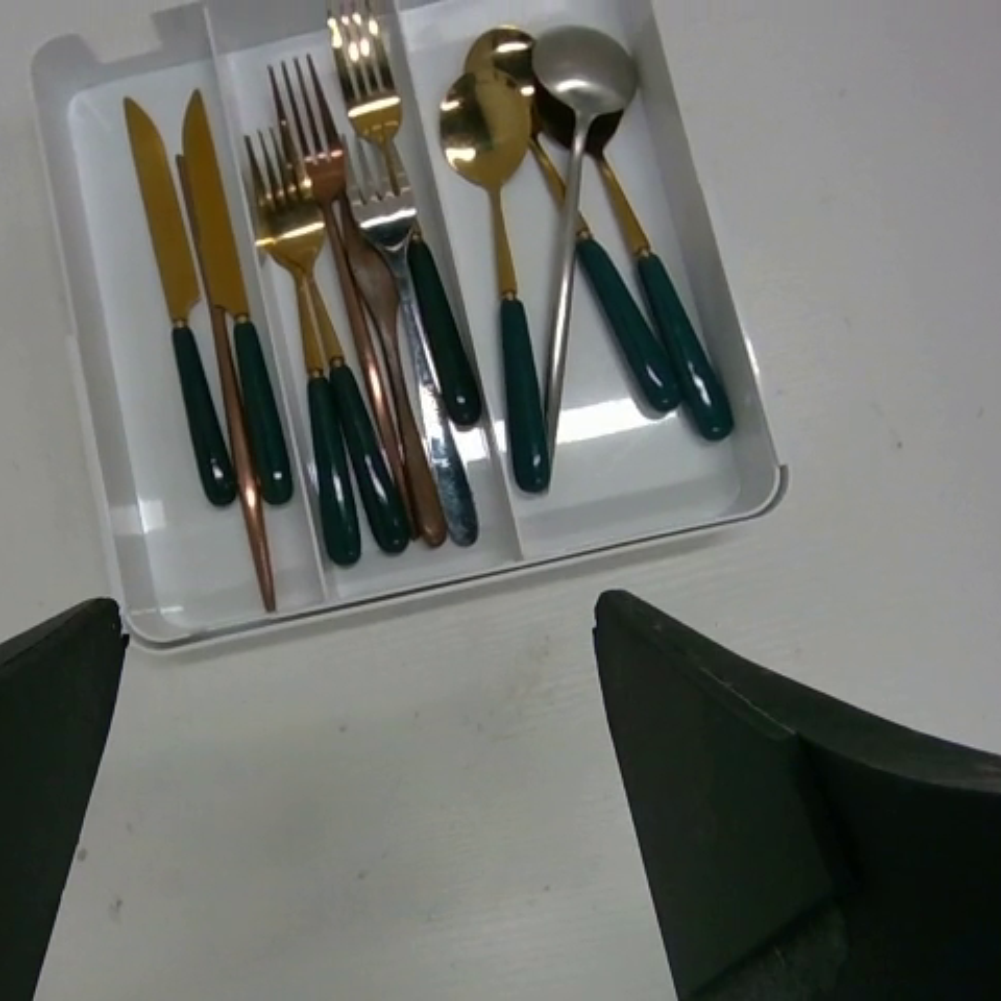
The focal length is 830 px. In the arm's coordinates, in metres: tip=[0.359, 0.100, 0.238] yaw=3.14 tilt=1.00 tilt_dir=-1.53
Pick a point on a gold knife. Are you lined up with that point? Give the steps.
Gold knife: pixel (176, 261)
Going straight down, the gripper lands at: (412, 611)
Error right in the picture ≈ -0.102 m
Error up in the picture ≈ 0.157 m
Picture right, in the arm's axes = (cos(yaw), sin(yaw)) = (cos(3.14), sin(3.14)) = (-1.000, 0.002)
Picture up, in the arm's axes = (-sin(yaw), cos(yaw)) = (-0.002, -1.000)
Move = error right · picture right + error up · picture up = -0.102 · (-1.000, 0.002) + 0.157 · (-0.002, -1.000) = (0.102, -0.157) m
Goal = tip + move = (0.359, 0.100) + (0.102, -0.157) = (0.461, -0.057) m
Distance to move = √(0.102² + (-0.157)²) = 0.187 m
Lined up (within 0.02 m)? 0.187 ≥ 0.02, so no
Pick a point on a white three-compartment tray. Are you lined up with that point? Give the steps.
White three-compartment tray: pixel (639, 478)
Going straight down, the gripper lands at: (412, 611)
Error right in the picture ≈ 0.098 m
Error up in the picture ≈ 0.055 m
Picture right, in the arm's axes = (cos(yaw), sin(yaw)) = (cos(3.14), sin(3.14)) = (-1.000, 0.002)
Picture up, in the arm's axes = (-sin(yaw), cos(yaw)) = (-0.002, -1.000)
Move = error right · picture right + error up · picture up = 0.098 · (-1.000, 0.002) + 0.055 · (-0.002, -1.000) = (-0.098, -0.055) m
Goal = tip + move = (0.359, 0.100) + (-0.098, -0.055) = (0.261, 0.045) m
Distance to move = √((-0.098)² + (-0.055)²) = 0.112 m
Lined up (within 0.02 m)? 0.112 ≥ 0.02, so no
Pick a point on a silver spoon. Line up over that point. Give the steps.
Silver spoon: pixel (582, 67)
Going straight down, the gripper lands at: (412, 611)
Error right in the picture ≈ 0.079 m
Error up in the picture ≈ 0.230 m
Picture right, in the arm's axes = (cos(yaw), sin(yaw)) = (cos(3.14), sin(3.14)) = (-1.000, 0.002)
Picture up, in the arm's axes = (-sin(yaw), cos(yaw)) = (-0.002, -1.000)
Move = error right · picture right + error up · picture up = 0.079 · (-1.000, 0.002) + 0.230 · (-0.002, -1.000) = (-0.079, -0.230) m
Goal = tip + move = (0.359, 0.100) + (-0.079, -0.230) = (0.280, -0.130) m
Distance to move = √((-0.079)² + (-0.230)²) = 0.243 m
Lined up to begin with (within 0.02 m)? 0.243 ≥ 0.02, so no
